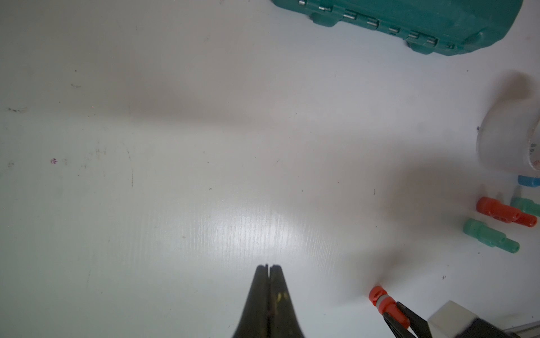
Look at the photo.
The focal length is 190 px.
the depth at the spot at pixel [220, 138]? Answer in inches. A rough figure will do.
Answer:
Approximately 7 inches.
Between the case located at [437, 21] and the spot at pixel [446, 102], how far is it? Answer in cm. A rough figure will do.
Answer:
~12 centimeters
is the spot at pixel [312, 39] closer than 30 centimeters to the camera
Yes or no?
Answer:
Yes
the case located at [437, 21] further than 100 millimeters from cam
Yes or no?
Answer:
Yes
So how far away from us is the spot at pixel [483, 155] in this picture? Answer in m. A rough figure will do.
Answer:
That's 0.27 meters.
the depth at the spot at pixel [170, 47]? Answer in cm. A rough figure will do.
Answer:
It's 16 centimeters away.
